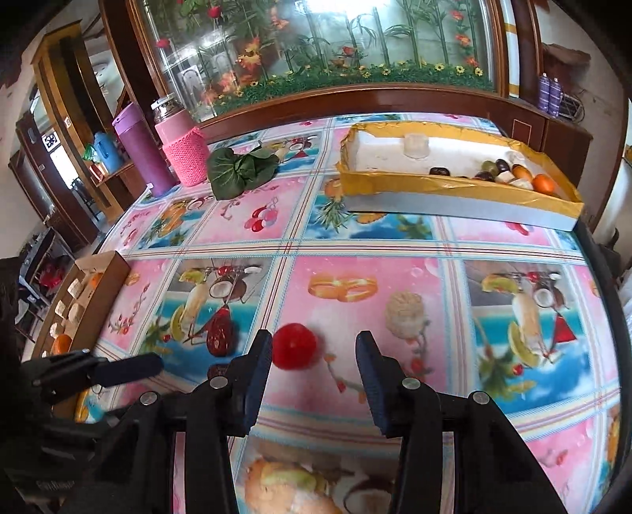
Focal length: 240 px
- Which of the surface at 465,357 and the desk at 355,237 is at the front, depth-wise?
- The surface at 465,357.
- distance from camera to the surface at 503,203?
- Around 17.2 centimetres.
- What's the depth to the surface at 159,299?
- Around 22.9 centimetres.
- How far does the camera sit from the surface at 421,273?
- Around 17.9 centimetres.
